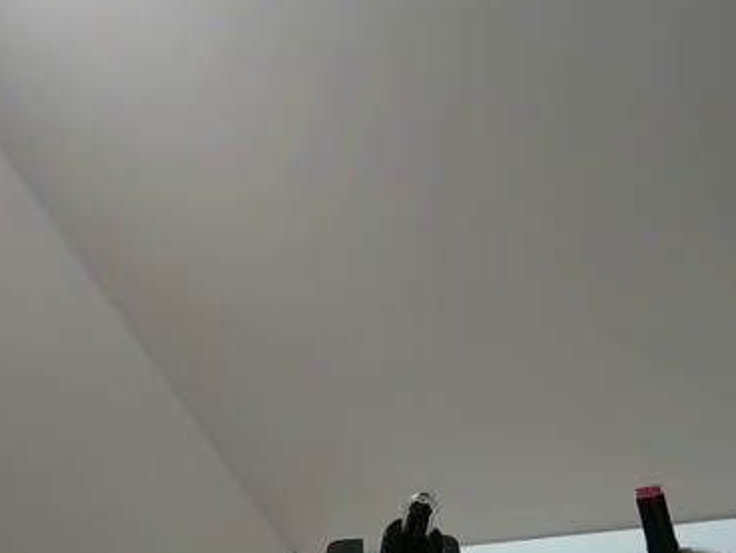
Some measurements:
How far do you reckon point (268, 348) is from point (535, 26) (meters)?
0.469 meters
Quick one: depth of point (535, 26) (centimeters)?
49.1 centimeters
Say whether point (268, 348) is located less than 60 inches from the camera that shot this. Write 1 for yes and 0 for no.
1
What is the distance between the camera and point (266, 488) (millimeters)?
1019 millimeters
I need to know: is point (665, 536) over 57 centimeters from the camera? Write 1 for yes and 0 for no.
0
